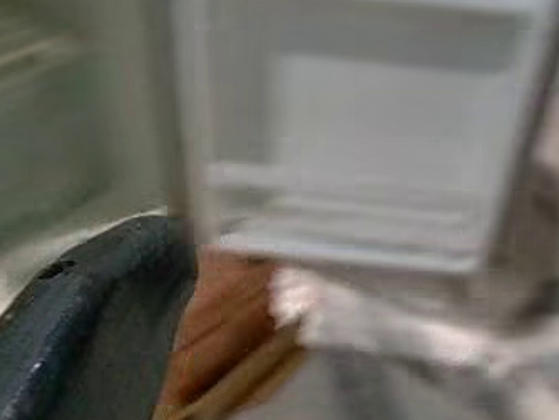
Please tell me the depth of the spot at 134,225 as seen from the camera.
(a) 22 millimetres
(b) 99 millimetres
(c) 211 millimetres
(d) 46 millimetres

b

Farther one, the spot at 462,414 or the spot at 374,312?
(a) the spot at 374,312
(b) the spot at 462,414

a

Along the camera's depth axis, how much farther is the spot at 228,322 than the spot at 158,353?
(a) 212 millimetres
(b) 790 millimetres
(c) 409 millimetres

b

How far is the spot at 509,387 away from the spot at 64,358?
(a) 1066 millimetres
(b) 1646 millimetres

a

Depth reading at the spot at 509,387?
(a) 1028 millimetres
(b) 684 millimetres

a

